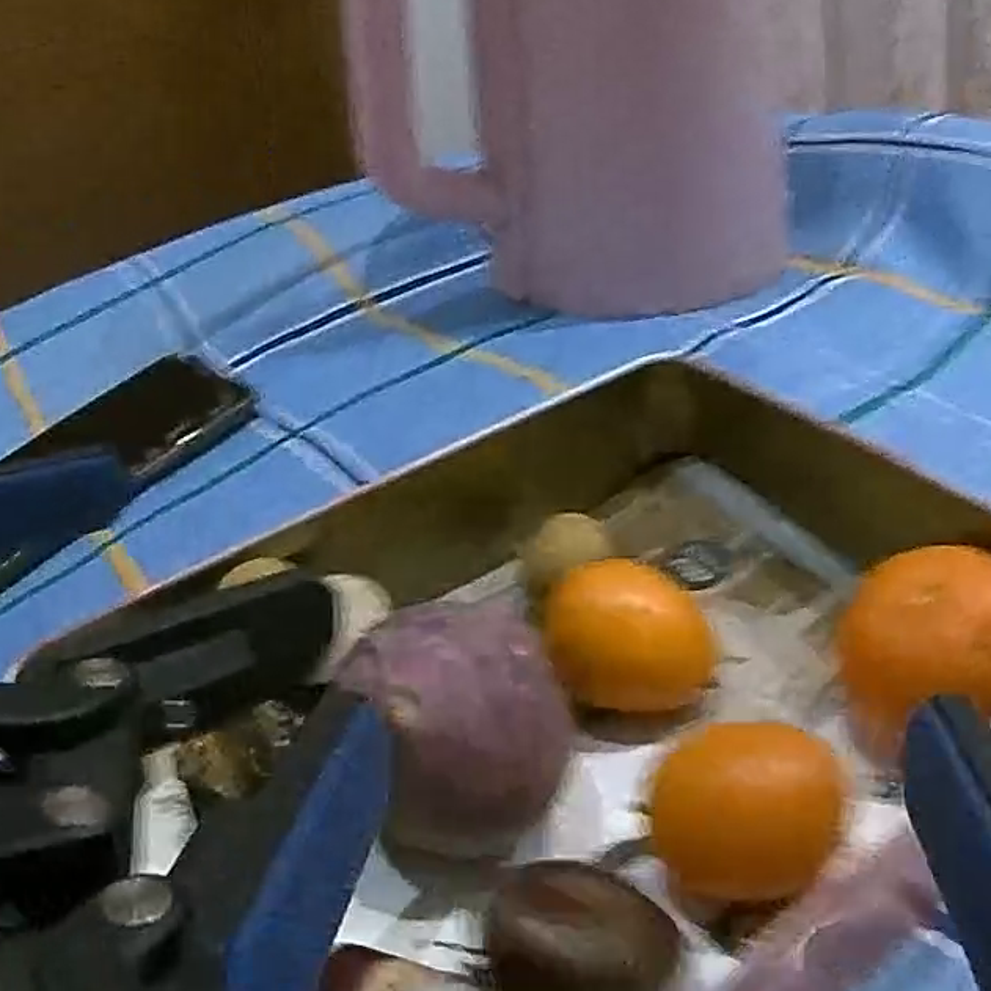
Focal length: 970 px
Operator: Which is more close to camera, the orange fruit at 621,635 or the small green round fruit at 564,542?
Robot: the orange fruit
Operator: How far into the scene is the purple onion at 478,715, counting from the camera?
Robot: 16.6 cm
